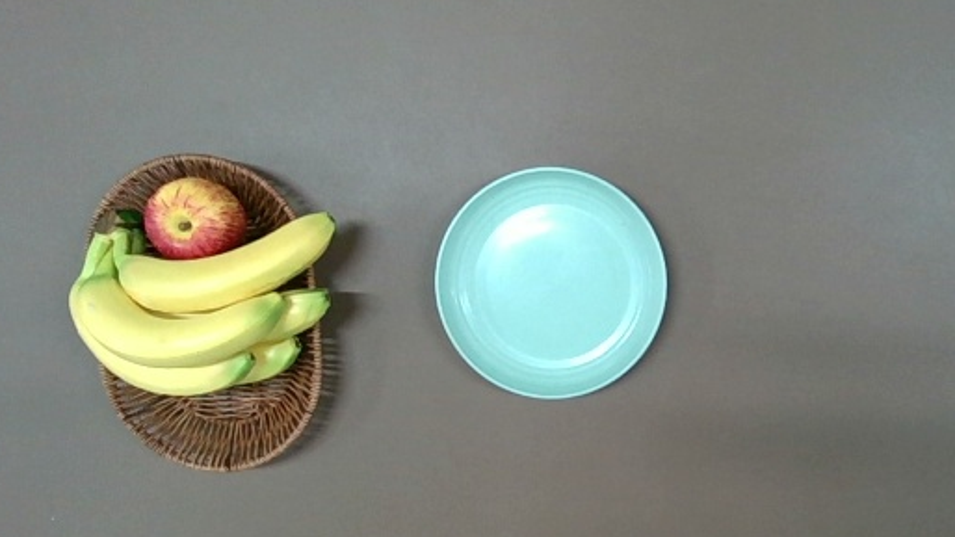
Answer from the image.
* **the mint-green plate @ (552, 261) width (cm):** 20
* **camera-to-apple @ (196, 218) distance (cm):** 57
